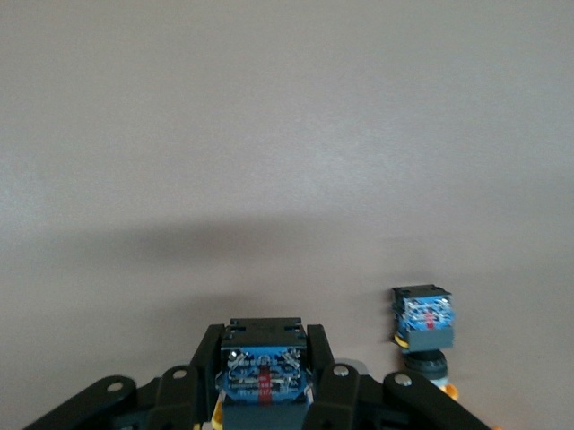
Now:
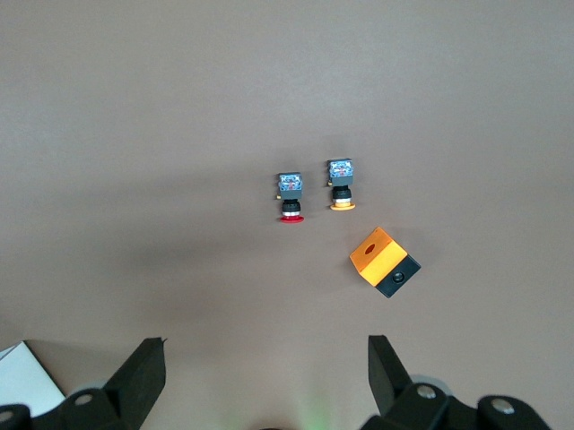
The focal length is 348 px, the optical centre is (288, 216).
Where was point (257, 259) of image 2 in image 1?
out of view
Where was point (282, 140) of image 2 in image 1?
[299, 246]
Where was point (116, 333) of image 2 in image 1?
out of view
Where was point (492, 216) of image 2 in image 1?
out of view
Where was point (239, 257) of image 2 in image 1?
out of view
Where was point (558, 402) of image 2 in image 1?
out of view
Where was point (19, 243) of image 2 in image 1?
out of view
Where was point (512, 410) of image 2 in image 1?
on the gripper
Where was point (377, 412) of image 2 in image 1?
on the gripper
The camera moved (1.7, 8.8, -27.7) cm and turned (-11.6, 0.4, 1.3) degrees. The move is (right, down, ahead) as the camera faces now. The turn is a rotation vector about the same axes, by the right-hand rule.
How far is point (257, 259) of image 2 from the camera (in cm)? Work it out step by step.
In image 1: out of view, so can't triangulate
Estimated depth ≈ 58.7 cm
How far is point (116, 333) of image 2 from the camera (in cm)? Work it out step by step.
In image 1: out of view, so can't triangulate
Estimated depth ≈ 61.1 cm
